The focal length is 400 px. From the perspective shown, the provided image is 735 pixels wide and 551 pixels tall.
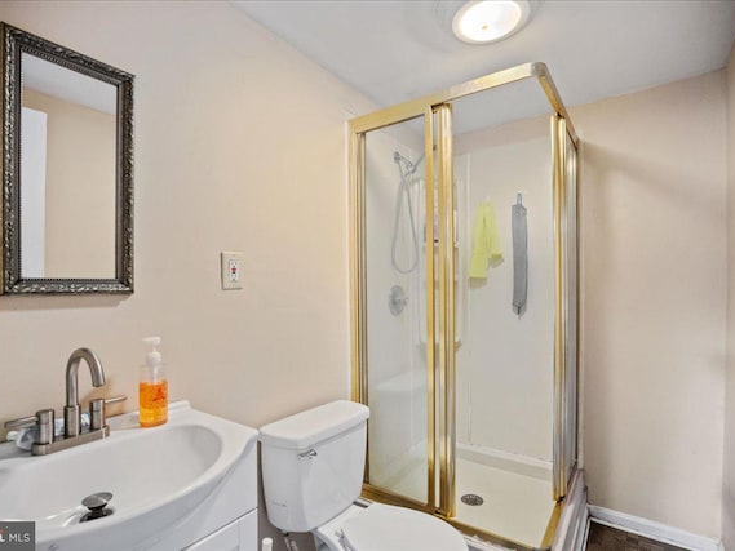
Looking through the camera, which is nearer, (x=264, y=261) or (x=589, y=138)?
(x=264, y=261)

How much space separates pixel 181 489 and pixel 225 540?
275mm

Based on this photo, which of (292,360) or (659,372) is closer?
(292,360)

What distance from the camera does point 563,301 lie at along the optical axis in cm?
181

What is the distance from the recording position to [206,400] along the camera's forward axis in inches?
50.4

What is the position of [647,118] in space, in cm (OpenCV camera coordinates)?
(143, -80, 205)

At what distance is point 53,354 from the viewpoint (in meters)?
0.95

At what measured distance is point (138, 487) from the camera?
3.12 ft

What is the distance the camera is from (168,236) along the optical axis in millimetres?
1190

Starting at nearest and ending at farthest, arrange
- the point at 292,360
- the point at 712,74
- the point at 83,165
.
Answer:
1. the point at 83,165
2. the point at 292,360
3. the point at 712,74

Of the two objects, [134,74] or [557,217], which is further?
[557,217]

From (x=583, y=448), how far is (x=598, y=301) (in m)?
0.81

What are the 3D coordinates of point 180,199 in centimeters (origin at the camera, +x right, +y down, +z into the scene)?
(-58, -24, 122)

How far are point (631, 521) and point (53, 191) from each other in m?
2.81

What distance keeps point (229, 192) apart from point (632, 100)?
2079mm

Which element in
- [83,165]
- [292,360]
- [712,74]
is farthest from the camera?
[712,74]

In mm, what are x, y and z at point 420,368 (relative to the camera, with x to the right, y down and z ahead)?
(234, 413, 1763)

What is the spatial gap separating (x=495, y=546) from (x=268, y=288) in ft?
4.12

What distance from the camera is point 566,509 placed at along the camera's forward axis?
5.72ft

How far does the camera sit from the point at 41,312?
0.93m

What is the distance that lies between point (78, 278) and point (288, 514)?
0.97 meters

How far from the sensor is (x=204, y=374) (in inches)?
50.4

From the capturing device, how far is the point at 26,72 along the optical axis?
0.91 m
